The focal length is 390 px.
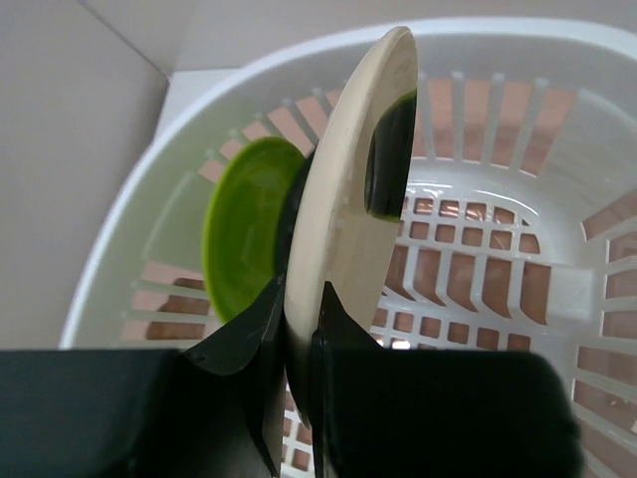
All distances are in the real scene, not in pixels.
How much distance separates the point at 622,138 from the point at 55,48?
488 millimetres

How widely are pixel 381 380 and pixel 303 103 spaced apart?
25.5 centimetres

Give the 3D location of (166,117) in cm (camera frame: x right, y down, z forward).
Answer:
(-19.1, -15.8, 49.0)

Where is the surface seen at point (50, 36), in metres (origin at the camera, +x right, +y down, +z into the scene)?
(-0.269, -0.207, 0.388)

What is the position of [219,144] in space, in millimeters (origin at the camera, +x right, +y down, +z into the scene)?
(-70, -69, 274)

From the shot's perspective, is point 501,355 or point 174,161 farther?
point 174,161

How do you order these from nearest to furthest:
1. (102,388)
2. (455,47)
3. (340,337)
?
1. (102,388)
2. (340,337)
3. (455,47)

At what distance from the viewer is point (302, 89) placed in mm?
253

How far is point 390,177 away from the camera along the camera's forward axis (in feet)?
0.66

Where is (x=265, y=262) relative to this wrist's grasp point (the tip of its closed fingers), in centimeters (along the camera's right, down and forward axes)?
(-3.4, -0.2, 14.2)

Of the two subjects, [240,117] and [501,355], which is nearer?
[501,355]

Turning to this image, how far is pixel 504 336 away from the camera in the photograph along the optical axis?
0.975 ft

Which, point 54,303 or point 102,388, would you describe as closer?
point 102,388

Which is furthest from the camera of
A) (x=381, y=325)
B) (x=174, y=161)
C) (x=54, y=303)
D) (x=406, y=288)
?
(x=54, y=303)

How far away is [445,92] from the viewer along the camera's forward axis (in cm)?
23.9

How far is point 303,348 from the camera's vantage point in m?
0.10

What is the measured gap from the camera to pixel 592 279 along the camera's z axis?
0.24 meters

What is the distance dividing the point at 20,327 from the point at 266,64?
372mm

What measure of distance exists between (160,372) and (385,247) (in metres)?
0.19

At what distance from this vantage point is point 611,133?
202 millimetres

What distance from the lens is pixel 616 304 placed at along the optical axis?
21.5cm

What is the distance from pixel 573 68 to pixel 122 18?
43.9 cm

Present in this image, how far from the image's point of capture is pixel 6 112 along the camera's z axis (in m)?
0.36

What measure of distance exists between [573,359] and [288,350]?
0.823 ft

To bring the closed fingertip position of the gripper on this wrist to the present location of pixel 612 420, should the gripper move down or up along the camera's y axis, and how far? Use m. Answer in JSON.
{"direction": "down", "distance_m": 0.077}

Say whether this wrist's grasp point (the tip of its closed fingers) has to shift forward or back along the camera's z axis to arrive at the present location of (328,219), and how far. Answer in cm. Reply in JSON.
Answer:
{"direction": "back", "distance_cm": 5.3}

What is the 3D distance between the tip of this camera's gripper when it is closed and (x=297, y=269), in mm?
52
